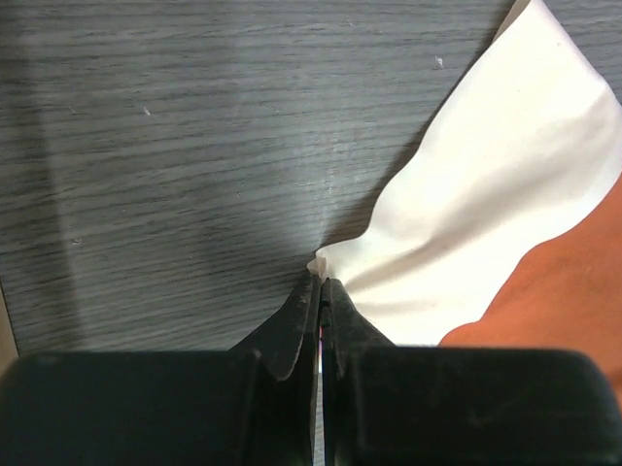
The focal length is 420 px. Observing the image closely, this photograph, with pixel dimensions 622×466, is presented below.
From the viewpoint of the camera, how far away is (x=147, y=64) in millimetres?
115

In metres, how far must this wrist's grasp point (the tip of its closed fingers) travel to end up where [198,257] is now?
0.042

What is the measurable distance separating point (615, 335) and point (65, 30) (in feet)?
0.895

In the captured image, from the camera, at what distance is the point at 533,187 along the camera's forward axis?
0.167 m

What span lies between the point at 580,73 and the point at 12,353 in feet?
0.705

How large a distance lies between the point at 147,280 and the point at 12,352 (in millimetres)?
41

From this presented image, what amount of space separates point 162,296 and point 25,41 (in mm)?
78

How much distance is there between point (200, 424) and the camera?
31mm

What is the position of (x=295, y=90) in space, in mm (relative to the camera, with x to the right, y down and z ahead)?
(-5, -44, 130)

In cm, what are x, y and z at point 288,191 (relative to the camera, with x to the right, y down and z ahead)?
(-0.7, -1.4, 13.9)

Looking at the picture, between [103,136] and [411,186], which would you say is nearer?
[103,136]

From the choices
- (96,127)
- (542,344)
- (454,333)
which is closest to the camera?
(96,127)

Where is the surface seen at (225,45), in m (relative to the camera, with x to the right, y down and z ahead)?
(-0.024, -0.053, 0.120)

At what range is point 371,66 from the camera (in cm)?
13.5

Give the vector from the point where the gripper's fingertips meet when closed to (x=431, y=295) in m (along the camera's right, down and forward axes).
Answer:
(0.045, 0.006, 0.018)

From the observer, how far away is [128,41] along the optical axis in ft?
0.367

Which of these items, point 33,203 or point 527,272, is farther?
point 527,272

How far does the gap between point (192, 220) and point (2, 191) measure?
49mm

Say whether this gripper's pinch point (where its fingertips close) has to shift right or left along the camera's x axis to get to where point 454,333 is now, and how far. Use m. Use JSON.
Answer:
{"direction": "right", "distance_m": 0.059}

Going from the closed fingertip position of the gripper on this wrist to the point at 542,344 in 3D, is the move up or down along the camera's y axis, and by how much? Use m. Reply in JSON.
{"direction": "down", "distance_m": 0.036}

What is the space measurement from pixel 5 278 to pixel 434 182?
0.456 feet

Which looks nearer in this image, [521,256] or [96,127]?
[96,127]

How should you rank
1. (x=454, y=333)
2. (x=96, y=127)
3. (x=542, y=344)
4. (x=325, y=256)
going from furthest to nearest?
(x=542, y=344), (x=454, y=333), (x=325, y=256), (x=96, y=127)

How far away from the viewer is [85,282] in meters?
0.126

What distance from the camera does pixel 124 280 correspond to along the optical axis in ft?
0.426

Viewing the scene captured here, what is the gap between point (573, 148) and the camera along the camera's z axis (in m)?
0.166

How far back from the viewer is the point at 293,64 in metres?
0.127
